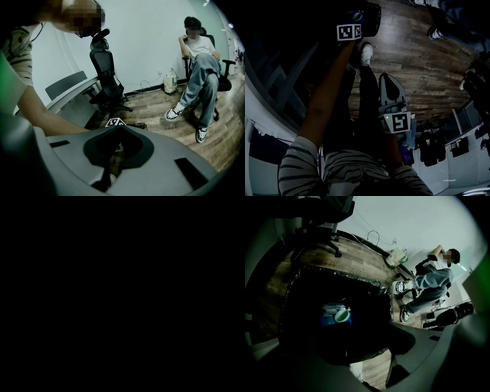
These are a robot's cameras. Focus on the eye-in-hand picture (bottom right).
> Which is more close to camera, pixel (x=382, y=292) or pixel (x=375, y=254)?
pixel (x=382, y=292)
> How far does pixel (x=402, y=294) lie from the point of view of this shot? (in centimeters) Just the number.
72.2
> Estimate, in the real 3D scene, the distance from pixel (x=390, y=265) to the trash bin at pixel (x=373, y=286). (in centimeters) Just the number.
90.4
> the camera and the trash bin at pixel (x=373, y=286) less than 10 cm apart? Answer yes or no.
no
> What distance is there between pixel (x=375, y=254) and pixel (x=402, y=294)? (in centimeters) Just the number.
75.6
> Compute the depth of pixel (x=378, y=287) in camera coordinates. (in centimeters) Just the number.
16.6
